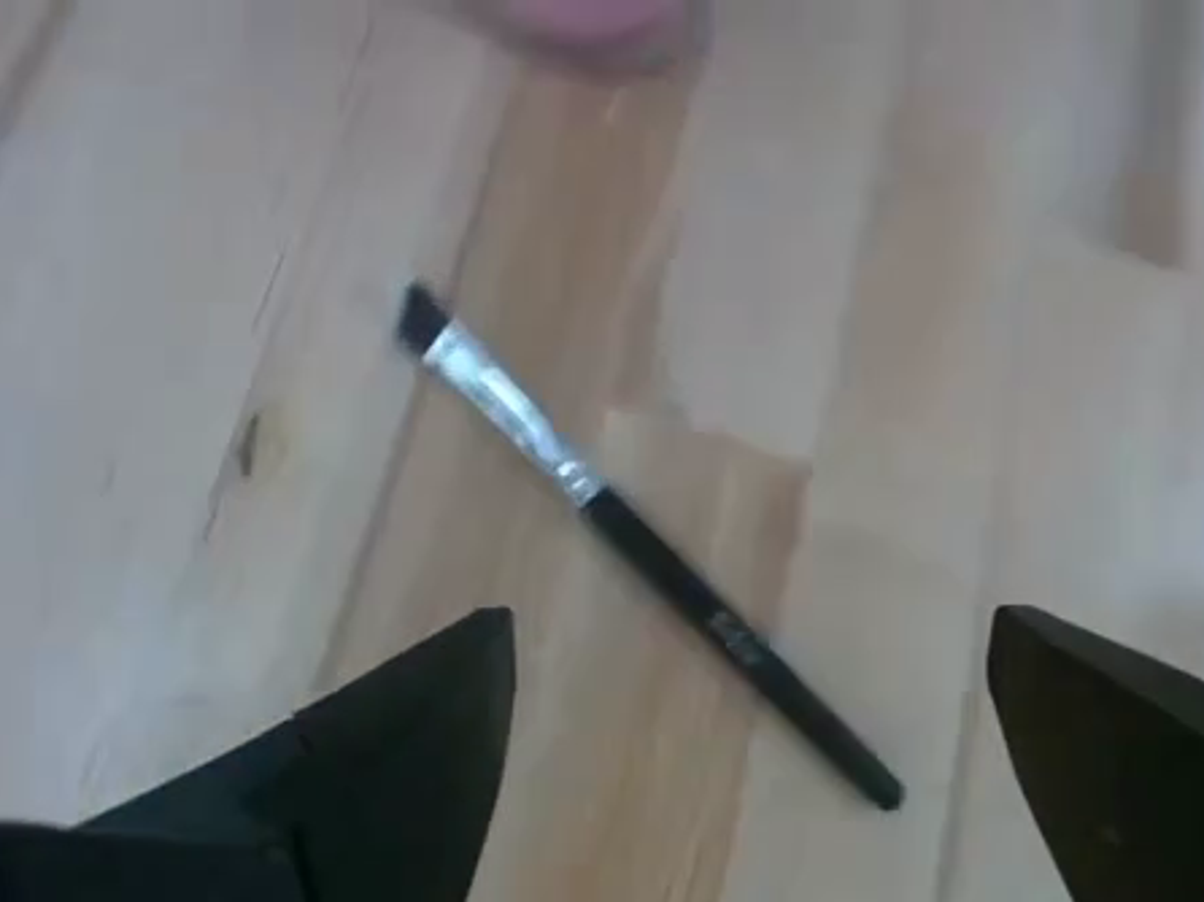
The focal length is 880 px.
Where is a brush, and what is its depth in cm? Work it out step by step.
Location: (433, 336)
Endpoints: (405, 308), (900, 803)
Size in pixels = √((900 − 405)² + (803 − 308)²) = 700 px
True size ≈ 12.9 cm
Distance = focal length × true size ÷ size in pixels = 880 × 12.9 ÷ 700 = 16.2 cm
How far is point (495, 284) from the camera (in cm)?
16.5
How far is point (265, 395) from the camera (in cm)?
14.9
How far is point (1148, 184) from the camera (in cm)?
21.9
